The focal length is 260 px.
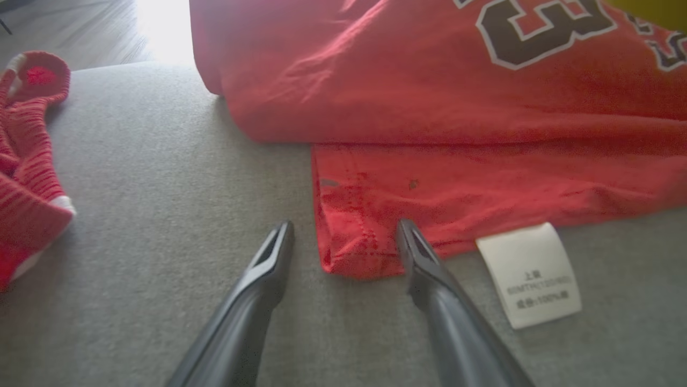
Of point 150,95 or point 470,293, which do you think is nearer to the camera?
point 470,293

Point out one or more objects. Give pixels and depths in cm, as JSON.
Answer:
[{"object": "label", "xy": [528, 274], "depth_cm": 8.8}, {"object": "garment", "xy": [429, 108], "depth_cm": 12.6}]

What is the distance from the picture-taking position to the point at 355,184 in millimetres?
111

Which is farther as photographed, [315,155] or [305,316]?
[315,155]

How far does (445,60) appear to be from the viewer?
13.7 centimetres

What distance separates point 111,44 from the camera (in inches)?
43.76

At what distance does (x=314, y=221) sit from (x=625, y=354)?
11.6cm

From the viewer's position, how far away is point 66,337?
0.08 m

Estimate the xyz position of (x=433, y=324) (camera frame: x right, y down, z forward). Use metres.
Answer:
(0.026, 0.039, 0.072)

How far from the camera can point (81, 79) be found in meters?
0.20

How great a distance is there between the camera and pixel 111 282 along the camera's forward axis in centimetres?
9.4

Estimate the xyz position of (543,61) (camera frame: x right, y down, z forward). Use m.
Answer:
(0.107, -0.066, 0.134)

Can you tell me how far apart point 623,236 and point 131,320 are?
0.19 meters

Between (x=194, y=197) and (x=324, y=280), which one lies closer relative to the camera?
(x=324, y=280)

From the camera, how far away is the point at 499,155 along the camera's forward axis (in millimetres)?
123

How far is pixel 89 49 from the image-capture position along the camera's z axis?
3.571 ft

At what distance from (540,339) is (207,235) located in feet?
0.41
